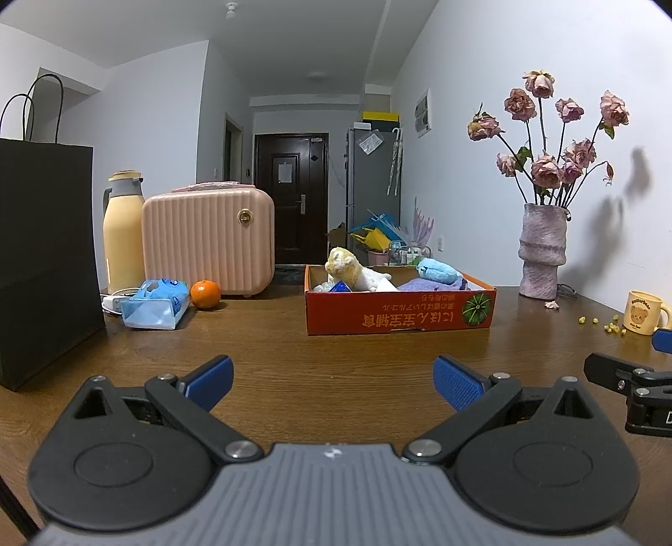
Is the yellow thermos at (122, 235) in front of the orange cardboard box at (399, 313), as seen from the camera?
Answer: Nope
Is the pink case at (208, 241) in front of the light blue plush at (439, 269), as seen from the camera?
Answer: Nope
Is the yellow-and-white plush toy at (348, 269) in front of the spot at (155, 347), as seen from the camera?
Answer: Nope
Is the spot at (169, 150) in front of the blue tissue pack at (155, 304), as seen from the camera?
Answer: Nope
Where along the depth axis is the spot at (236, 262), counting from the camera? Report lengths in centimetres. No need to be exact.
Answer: 65 cm
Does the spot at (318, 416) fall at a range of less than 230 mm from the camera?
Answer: Nope
